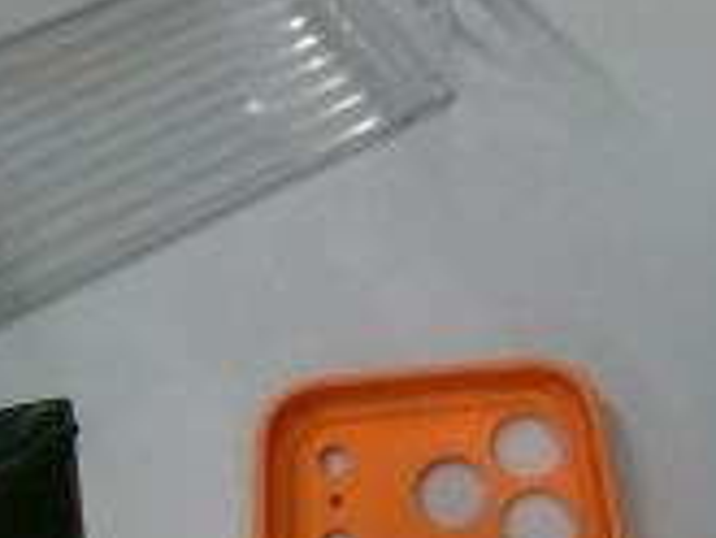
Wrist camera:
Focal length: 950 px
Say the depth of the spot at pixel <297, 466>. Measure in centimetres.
21.6 cm

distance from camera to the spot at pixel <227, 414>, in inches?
9.0 in

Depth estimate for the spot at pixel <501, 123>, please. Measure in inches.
10.8 in

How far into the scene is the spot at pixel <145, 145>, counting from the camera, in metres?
0.288 m

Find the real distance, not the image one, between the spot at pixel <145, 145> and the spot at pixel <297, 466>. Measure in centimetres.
11.8 cm

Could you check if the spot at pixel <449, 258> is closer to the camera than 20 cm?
no

